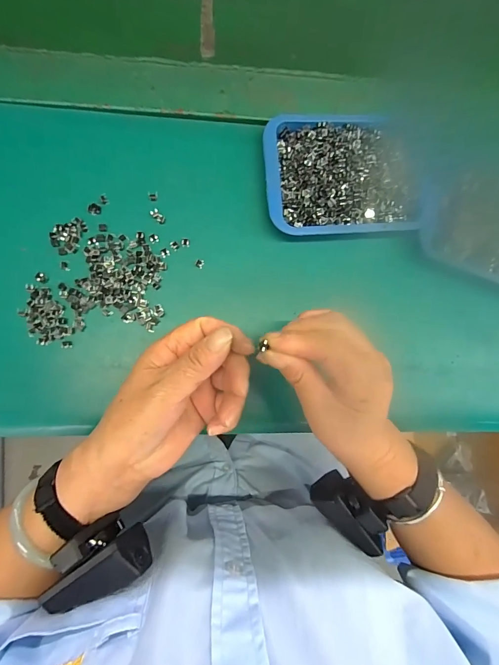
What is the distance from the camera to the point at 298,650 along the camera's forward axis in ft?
0.60

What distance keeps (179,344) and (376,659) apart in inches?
8.50

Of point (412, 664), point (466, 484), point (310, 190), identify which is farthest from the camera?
point (466, 484)

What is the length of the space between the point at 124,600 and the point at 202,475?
0.18 metres

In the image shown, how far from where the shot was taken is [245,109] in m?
0.33

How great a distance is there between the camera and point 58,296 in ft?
0.98

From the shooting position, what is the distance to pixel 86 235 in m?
0.31

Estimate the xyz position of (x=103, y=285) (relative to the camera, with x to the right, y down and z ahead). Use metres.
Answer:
(-0.130, -0.042, 0.300)

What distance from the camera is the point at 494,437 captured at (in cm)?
94.0

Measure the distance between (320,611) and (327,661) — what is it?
1.11 inches

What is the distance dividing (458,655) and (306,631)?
94 mm

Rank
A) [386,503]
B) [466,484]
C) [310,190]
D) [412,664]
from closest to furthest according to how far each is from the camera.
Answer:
[412,664] < [386,503] < [310,190] < [466,484]

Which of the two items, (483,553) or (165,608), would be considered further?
(483,553)

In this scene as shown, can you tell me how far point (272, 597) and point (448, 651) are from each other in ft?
0.35

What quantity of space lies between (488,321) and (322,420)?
23.8cm

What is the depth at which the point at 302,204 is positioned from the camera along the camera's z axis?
0.31 meters

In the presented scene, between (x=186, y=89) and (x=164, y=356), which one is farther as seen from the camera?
(x=186, y=89)

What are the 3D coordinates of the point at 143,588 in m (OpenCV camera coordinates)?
(-0.068, 0.164, 0.215)

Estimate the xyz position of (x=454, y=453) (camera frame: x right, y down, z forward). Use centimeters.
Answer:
(62.3, 36.8, 102.1)

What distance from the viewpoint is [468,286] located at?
0.34 metres

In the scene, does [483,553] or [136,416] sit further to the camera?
[483,553]

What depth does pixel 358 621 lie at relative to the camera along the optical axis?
207 mm

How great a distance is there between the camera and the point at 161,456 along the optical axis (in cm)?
22.9
